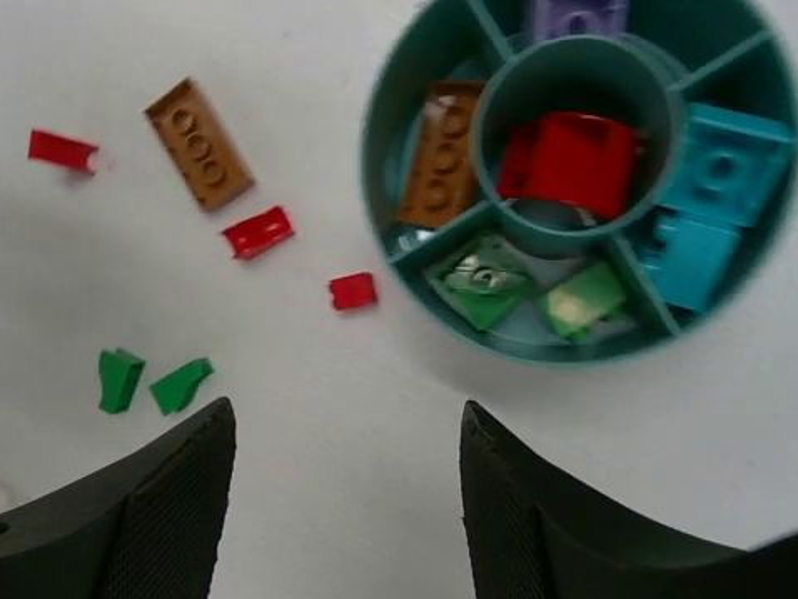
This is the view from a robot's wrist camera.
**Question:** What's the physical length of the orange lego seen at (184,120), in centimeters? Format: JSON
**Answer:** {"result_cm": 6.7}

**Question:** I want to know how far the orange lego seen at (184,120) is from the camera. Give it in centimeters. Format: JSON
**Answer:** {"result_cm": 34.7}

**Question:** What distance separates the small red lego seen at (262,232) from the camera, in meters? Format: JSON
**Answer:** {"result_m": 0.341}

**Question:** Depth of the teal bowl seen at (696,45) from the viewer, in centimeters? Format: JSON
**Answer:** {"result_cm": 25.3}

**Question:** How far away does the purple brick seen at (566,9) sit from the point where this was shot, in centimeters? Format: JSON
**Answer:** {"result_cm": 24.0}

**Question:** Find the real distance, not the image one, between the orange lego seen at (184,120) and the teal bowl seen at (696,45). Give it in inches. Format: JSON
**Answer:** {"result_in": 9.7}

